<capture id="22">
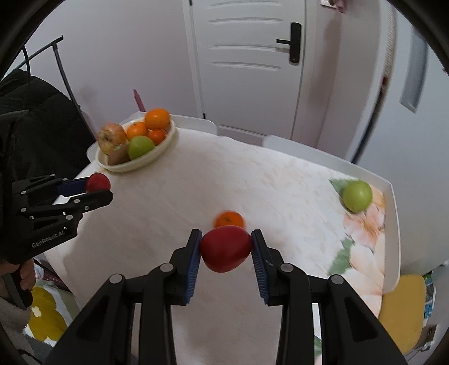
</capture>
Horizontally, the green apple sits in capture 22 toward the left.
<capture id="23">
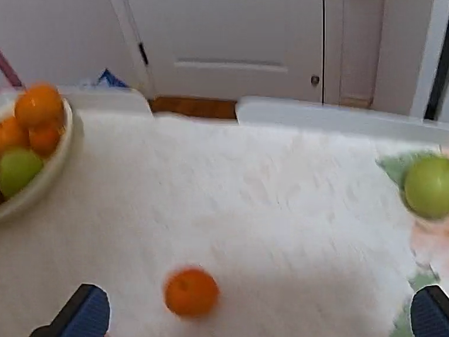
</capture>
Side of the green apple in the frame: right.
